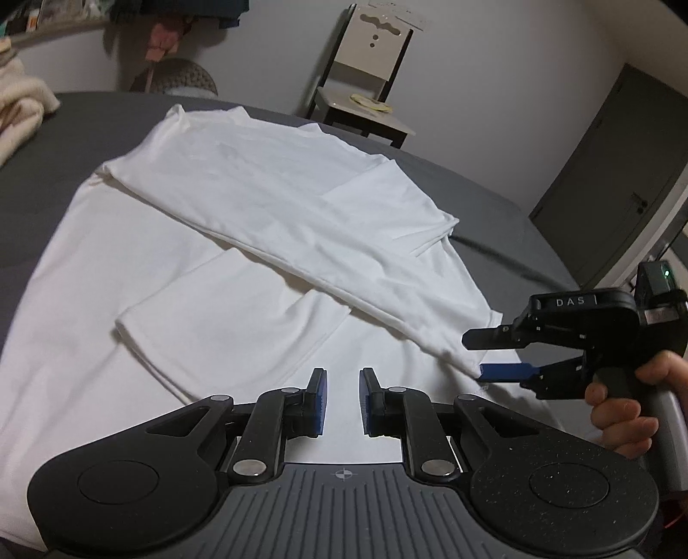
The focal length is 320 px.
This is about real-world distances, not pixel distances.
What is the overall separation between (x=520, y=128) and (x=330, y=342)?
2408 mm

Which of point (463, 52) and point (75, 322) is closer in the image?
point (75, 322)

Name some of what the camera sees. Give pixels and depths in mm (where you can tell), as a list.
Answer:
- chair (365,51): 1281 mm
- white shirt (241,241): 239 mm
- grey bed (52,142)

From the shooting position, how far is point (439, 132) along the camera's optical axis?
5.826 feet

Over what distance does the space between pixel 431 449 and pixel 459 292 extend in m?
0.279

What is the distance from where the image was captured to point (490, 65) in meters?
1.461

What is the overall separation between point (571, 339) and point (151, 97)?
0.677m

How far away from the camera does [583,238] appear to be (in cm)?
209.7

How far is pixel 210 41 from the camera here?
1.112m

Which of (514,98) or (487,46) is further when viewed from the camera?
(514,98)

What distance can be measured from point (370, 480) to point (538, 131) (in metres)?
2.664

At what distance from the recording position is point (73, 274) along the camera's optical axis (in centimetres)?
15.7

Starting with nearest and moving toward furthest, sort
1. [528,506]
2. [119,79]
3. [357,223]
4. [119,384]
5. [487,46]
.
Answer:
[528,506]
[119,384]
[357,223]
[119,79]
[487,46]

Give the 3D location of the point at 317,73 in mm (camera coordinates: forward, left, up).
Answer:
(1398, 147, 1192)

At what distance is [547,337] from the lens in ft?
0.592

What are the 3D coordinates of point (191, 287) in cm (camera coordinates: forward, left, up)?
(19.4, 10.0, 0.8)

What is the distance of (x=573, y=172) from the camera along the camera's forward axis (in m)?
2.124

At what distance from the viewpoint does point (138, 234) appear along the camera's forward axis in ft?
0.672
